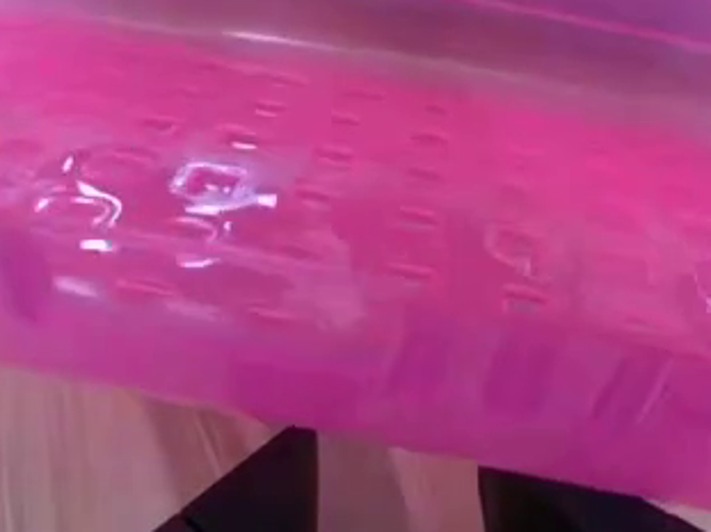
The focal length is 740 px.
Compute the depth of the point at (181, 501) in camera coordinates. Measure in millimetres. That's 116 millimetres.
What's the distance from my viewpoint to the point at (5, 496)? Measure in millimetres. Close to 115 millimetres.
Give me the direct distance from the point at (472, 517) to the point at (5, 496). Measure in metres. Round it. 0.08 metres
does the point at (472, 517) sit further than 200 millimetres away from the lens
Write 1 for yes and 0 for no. 0
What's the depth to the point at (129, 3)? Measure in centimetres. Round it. Maybe 17 centimetres.
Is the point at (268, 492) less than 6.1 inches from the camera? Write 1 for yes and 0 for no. 1
